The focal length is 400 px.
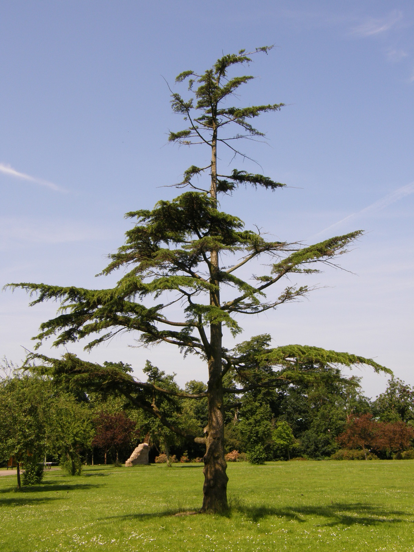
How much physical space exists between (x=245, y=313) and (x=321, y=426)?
41.0m

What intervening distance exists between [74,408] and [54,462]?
22650mm

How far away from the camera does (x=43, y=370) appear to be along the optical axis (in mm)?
9883

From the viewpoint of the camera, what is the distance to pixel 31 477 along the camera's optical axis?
23.5 meters

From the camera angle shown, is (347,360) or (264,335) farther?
(264,335)

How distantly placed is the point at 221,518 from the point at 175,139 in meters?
11.3

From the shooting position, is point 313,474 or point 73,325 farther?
point 313,474

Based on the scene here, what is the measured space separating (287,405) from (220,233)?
144 ft

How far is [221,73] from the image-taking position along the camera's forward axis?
13180 mm

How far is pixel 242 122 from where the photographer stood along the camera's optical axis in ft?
43.7

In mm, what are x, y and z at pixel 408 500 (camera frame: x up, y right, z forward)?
(-8070, 7251, 14508)

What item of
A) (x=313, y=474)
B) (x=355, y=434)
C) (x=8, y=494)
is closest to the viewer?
(x=8, y=494)

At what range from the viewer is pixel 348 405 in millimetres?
60969

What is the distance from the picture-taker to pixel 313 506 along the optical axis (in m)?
13.1

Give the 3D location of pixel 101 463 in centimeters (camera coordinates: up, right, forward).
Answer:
(-2304, -1293, 4966)

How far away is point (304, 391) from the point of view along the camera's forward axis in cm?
1276

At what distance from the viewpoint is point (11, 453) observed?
18141 mm

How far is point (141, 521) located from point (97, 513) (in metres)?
3.32

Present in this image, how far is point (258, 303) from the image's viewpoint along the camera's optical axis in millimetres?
9656

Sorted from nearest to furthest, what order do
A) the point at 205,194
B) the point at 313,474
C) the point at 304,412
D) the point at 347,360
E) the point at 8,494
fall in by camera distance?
the point at 347,360
the point at 205,194
the point at 8,494
the point at 313,474
the point at 304,412

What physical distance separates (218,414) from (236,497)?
437 cm

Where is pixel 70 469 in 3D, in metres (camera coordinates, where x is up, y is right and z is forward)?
(-14.65, -10.29, 30.52)

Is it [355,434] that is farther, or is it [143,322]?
[355,434]
